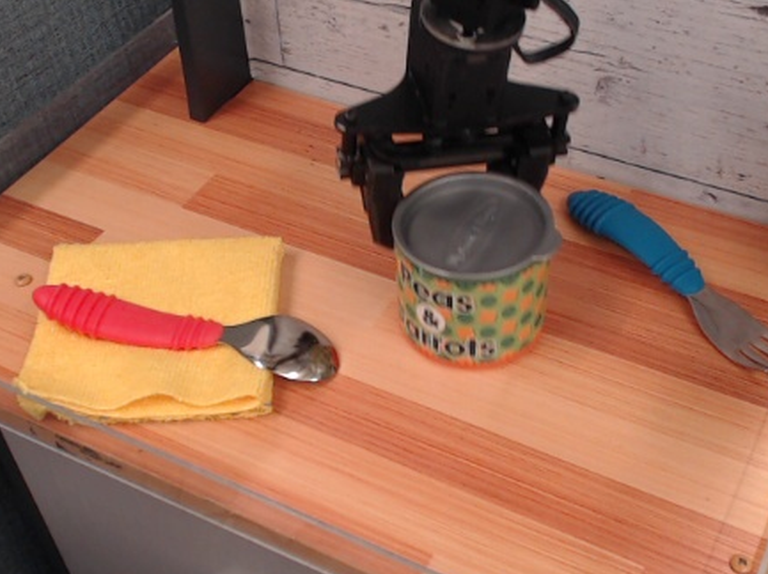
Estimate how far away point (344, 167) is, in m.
0.445
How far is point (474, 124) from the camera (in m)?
0.436
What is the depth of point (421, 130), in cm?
43.3
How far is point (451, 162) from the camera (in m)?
0.458
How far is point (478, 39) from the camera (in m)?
0.397
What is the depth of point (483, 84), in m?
0.421
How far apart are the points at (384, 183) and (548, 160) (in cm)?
7.2
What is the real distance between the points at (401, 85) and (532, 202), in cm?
7.9
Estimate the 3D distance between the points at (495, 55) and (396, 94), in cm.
5.1
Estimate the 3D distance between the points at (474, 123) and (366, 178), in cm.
4.9
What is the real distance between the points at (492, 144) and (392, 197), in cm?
4.8
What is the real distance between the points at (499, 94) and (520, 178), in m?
0.048
